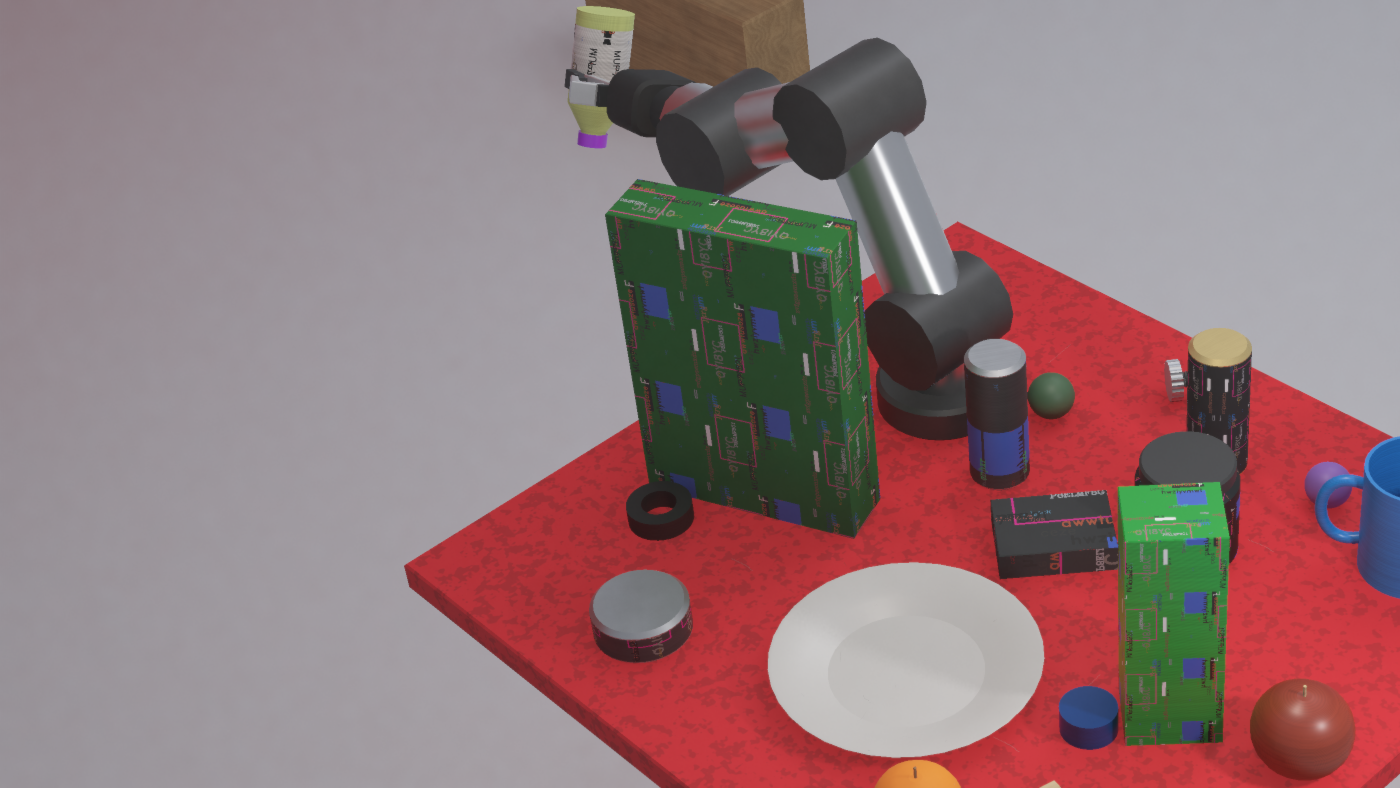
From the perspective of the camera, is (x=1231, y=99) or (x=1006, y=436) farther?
(x=1231, y=99)

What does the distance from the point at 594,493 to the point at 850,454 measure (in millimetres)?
267

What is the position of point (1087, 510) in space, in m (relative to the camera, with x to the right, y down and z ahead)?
(0.331, 0.099, 2.002)

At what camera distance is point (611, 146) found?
3.876 metres

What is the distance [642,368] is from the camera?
6.701ft

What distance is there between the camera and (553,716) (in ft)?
9.348

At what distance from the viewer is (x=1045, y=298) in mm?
2293

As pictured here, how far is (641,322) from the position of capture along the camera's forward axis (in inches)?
79.07

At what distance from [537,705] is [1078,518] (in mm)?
1052

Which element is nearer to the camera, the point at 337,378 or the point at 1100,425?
the point at 1100,425

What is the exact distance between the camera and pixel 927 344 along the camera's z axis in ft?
6.786

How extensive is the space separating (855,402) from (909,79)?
0.295 metres

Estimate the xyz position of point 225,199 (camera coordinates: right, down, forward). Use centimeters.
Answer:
(-78.5, -32.2, 388.1)

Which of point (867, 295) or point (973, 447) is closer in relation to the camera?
point (973, 447)

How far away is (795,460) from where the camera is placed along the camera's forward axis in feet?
6.631

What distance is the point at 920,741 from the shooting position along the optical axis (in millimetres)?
1831

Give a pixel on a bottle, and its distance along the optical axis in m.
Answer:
[599,60], 2.328 m

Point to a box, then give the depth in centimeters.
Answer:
(748, 353), 197.0 centimeters

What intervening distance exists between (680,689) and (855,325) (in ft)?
1.093
